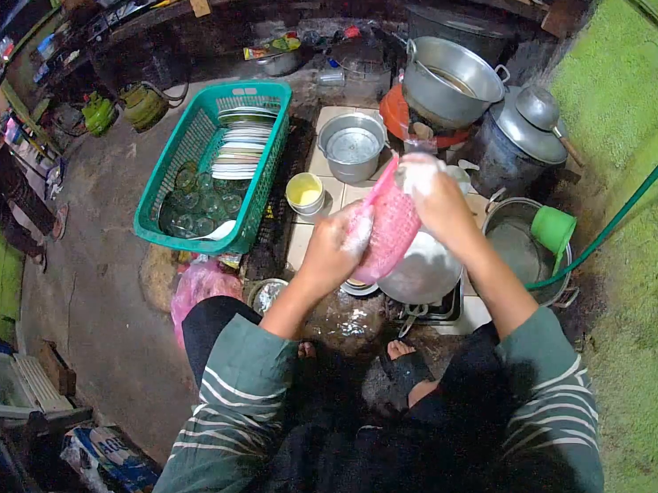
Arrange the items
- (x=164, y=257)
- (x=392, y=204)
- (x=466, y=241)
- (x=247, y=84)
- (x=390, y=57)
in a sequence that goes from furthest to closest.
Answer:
(x=390, y=57) → (x=164, y=257) → (x=247, y=84) → (x=392, y=204) → (x=466, y=241)

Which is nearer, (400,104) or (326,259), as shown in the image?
(326,259)

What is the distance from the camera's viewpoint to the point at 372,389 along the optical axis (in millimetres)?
690

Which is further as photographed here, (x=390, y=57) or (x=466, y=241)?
(x=390, y=57)

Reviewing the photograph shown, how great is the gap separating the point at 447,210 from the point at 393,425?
2.205ft

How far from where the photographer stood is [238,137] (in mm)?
815

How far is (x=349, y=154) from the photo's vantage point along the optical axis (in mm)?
913

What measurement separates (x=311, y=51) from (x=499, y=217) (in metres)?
1.189

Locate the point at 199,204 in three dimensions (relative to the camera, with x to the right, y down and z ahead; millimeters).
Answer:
(-413, -128, 785)

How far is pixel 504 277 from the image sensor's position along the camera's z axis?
0.255 meters

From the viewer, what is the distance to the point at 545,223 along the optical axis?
618 millimetres

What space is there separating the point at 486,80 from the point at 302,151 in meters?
0.710

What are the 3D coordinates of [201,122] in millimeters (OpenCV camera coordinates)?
(-493, -455, 868)

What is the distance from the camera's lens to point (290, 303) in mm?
319

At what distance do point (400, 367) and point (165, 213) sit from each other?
0.852m

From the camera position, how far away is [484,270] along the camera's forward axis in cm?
26.3

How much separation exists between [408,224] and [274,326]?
0.206 metres

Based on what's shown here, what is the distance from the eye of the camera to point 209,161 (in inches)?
33.07

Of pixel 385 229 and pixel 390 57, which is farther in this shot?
pixel 390 57

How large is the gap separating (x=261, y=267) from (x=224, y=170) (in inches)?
13.33

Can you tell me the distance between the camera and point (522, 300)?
246mm

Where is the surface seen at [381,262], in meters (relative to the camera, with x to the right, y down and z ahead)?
(0.066, 0.021, 0.338)

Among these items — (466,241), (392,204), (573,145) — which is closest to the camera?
(466,241)
